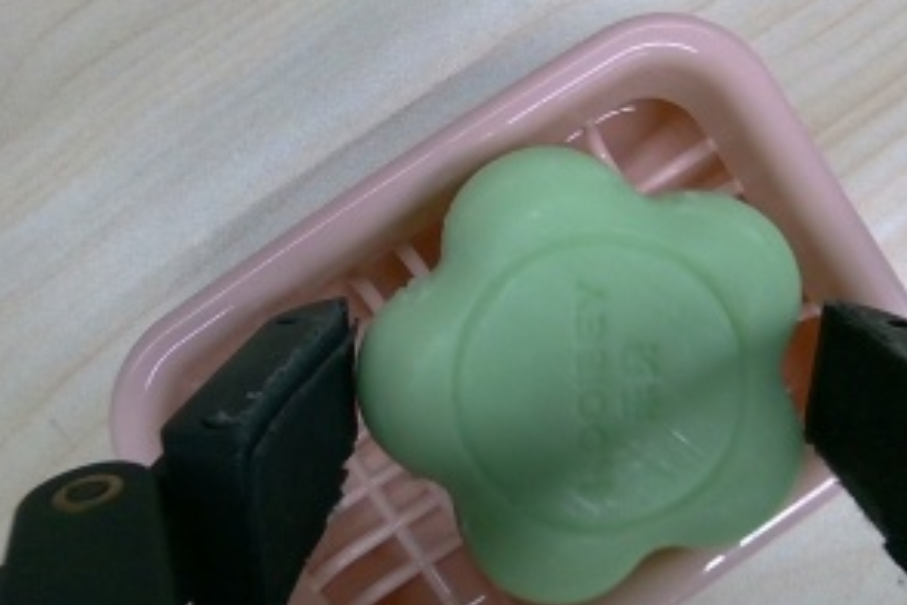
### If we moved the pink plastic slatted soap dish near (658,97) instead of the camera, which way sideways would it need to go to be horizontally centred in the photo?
Left.

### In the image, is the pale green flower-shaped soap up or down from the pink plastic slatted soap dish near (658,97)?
Down.

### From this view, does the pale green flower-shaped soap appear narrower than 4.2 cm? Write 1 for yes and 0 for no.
0

